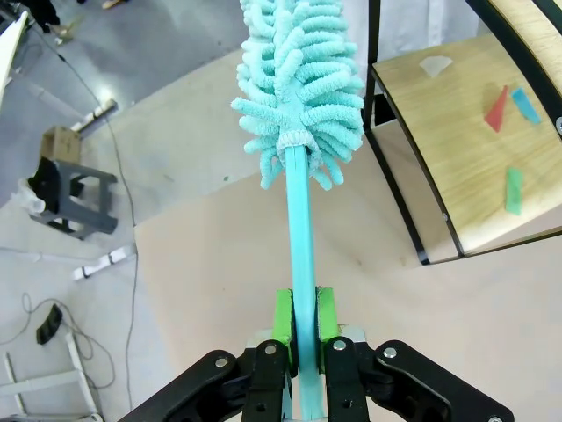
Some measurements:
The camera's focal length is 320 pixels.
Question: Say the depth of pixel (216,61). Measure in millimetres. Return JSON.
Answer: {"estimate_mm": 1617}

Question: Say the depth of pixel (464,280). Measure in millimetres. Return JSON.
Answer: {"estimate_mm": 375}

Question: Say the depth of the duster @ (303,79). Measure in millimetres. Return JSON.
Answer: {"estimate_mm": 135}

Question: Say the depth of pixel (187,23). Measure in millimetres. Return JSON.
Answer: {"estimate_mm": 1727}

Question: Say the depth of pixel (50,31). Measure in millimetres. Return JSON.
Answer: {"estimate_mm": 2014}

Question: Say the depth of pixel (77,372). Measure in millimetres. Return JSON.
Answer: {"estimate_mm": 1387}

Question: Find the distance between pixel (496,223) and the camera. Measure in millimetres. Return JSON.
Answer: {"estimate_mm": 234}

